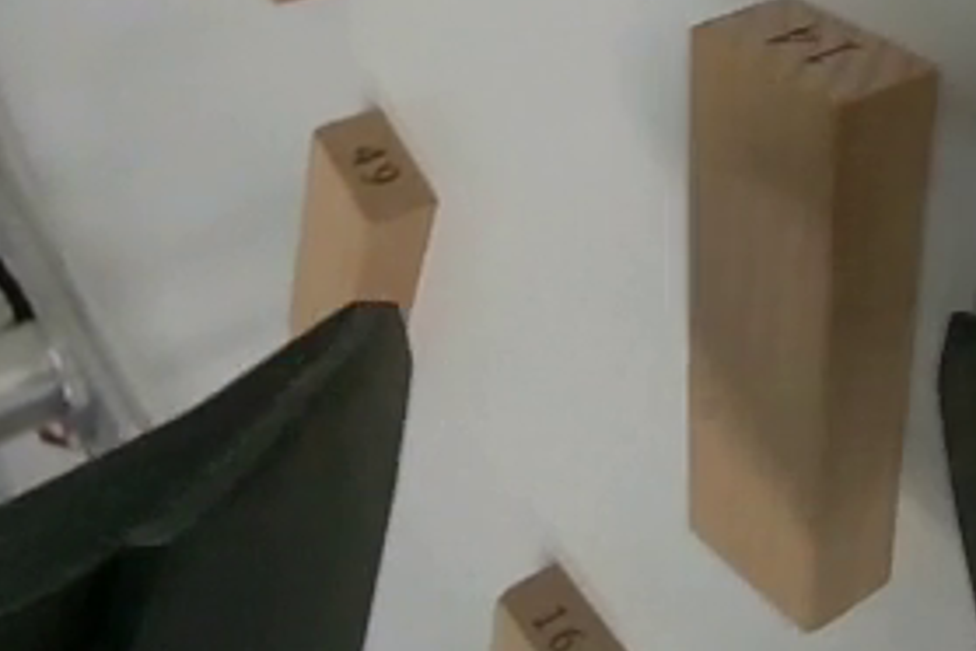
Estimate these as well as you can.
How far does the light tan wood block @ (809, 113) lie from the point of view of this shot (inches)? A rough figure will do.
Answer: about 6 inches
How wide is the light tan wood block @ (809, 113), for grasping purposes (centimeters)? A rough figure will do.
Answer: about 3 centimeters
